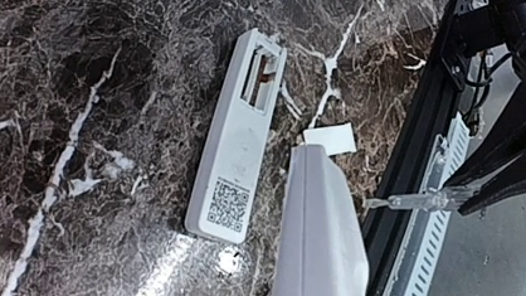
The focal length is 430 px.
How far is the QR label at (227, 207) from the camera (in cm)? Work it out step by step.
True size ≈ 2.6 cm
Endpoints: (223, 226), (234, 185)
Size in pixels = √((234 - 223)² + (226 - 185)²) = 42 px
Distance = focal length × true size / size in pixels = 430 × 2.6 / 42 = 26.6 cm
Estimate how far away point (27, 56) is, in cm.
19.9
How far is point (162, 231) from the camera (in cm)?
23.8
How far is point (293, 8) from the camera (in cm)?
37.5
